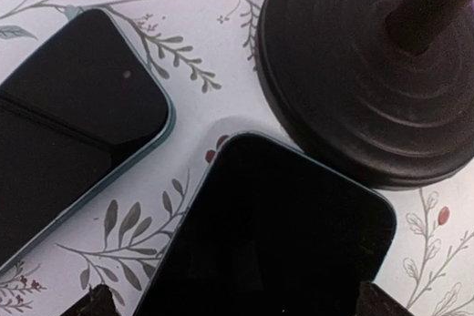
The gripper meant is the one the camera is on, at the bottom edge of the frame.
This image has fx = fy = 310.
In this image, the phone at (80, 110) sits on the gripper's left.
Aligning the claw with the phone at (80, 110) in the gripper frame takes 5.9 cm left and 5.3 cm up.
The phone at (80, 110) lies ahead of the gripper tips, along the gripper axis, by 4.1 cm.
